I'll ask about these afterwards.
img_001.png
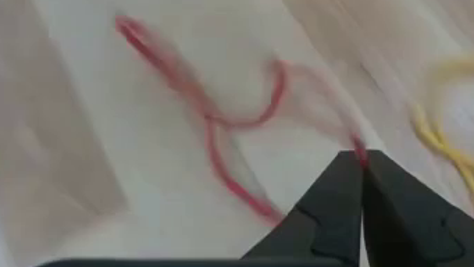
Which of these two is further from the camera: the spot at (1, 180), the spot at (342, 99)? the spot at (1, 180)
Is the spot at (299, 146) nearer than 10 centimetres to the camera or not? no
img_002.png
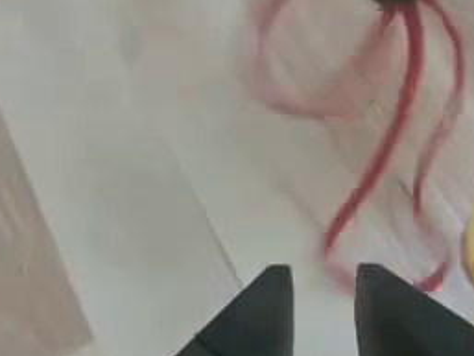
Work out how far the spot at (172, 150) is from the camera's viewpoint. roughly 18.7 centimetres
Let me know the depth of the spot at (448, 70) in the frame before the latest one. roughly 15.2 centimetres
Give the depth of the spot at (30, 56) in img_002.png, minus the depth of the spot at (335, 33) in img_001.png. 4.1 centimetres
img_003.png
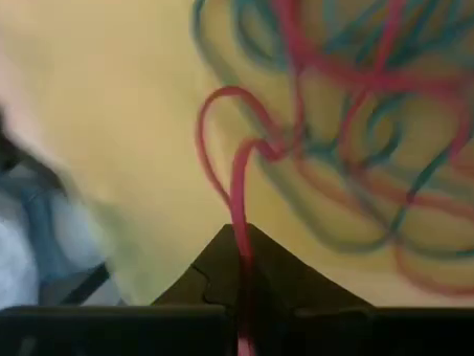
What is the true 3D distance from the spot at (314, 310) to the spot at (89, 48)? roughly 14.3 centimetres
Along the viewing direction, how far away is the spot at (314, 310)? roughly 5.8 centimetres
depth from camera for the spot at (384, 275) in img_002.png roughly 10.0 centimetres
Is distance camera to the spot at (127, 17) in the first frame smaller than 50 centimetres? yes
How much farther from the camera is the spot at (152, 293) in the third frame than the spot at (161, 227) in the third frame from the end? 8.0 centimetres
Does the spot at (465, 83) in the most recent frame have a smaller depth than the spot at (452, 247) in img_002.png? yes
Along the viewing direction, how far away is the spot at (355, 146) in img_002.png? roughly 17.9 centimetres
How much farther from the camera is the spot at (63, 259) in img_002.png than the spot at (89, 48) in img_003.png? 3.3 centimetres
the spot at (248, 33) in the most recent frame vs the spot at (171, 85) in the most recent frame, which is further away the spot at (171, 85) in the most recent frame
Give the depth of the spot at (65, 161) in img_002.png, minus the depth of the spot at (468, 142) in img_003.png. 8.0 centimetres
